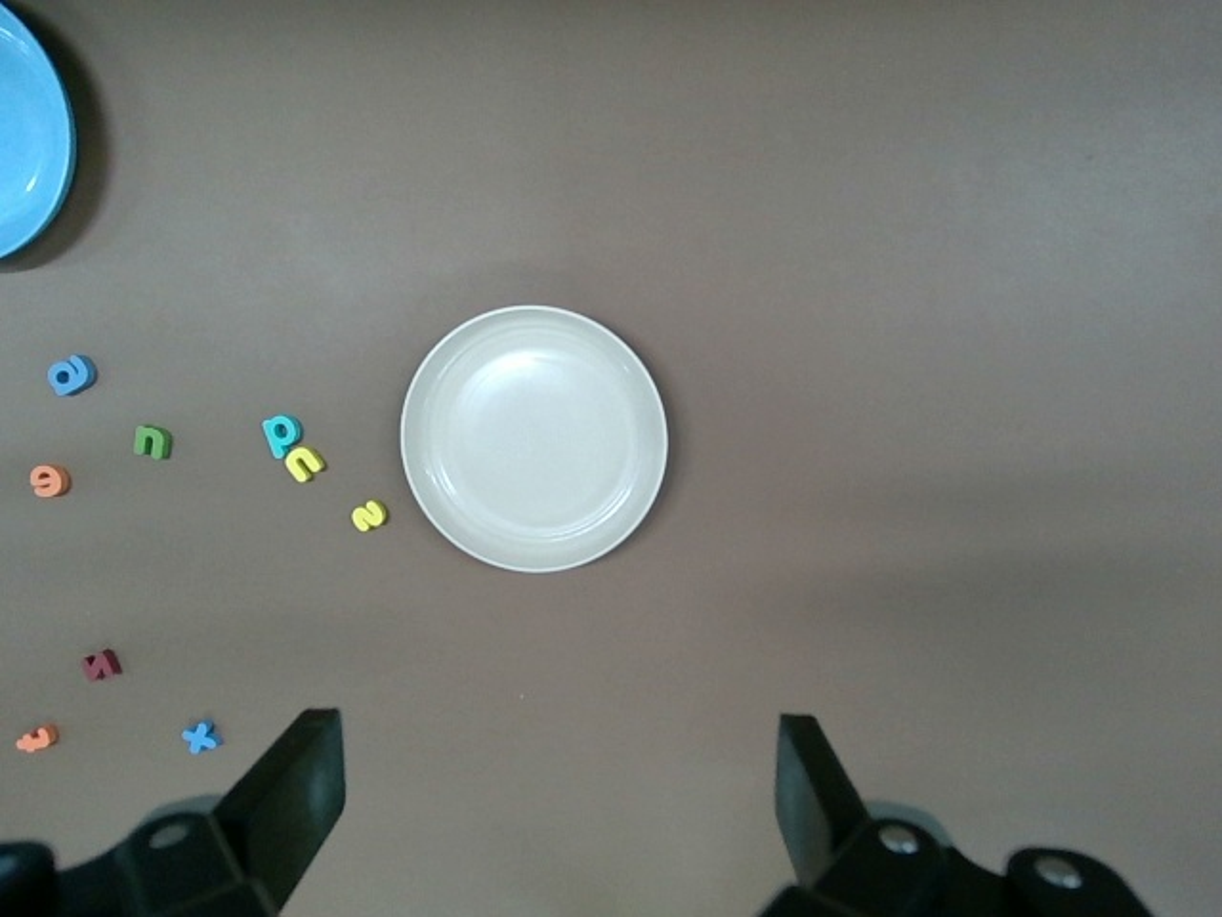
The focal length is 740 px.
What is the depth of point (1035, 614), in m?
0.571
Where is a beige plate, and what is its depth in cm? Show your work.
Pixel: (535, 442)
Endpoints: (400, 439), (669, 439)
Span in pixels = 669 - 400 = 269 px
Actual span ≈ 20.1 cm
Depth = focal length × actual span / span in pixels = 740 × 20.1 / 269 = 55.3 cm
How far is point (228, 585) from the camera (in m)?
0.605
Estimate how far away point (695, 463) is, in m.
0.567
